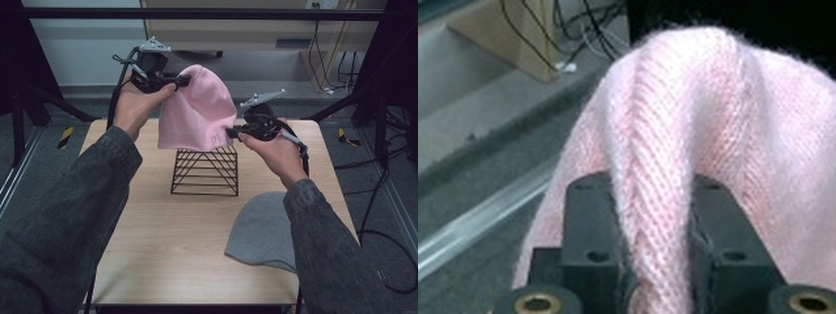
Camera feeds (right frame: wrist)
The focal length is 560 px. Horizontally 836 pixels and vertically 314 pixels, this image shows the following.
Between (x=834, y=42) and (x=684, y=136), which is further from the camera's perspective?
(x=834, y=42)

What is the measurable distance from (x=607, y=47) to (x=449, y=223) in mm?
861

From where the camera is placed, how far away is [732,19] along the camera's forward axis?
59.45 inches

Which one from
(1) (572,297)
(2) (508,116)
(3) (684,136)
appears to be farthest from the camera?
(2) (508,116)

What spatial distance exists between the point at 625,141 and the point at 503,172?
1366 millimetres

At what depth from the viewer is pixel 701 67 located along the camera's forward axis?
0.114 meters

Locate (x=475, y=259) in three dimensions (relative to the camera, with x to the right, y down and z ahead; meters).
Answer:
(-0.347, 0.232, 1.230)

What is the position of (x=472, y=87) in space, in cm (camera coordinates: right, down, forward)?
(-48.1, -21.4, 170.3)

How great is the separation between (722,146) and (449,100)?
64.89 inches

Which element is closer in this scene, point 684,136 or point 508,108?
point 684,136

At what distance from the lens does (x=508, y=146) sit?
1.501 meters

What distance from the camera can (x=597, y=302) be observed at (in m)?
0.078

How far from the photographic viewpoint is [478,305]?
1143 mm

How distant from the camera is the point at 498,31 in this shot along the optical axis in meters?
1.754

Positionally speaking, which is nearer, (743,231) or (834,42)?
(743,231)

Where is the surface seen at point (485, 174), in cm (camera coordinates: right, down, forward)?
(-36.9, 4.6, 141.5)

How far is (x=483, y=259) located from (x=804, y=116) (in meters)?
1.180

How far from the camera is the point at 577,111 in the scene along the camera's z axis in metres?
1.620

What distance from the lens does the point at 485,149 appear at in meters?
1.494

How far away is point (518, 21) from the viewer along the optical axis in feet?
5.413

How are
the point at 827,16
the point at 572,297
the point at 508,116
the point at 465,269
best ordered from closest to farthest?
the point at 572,297 < the point at 465,269 < the point at 827,16 < the point at 508,116

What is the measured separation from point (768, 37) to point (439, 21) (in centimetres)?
83.8
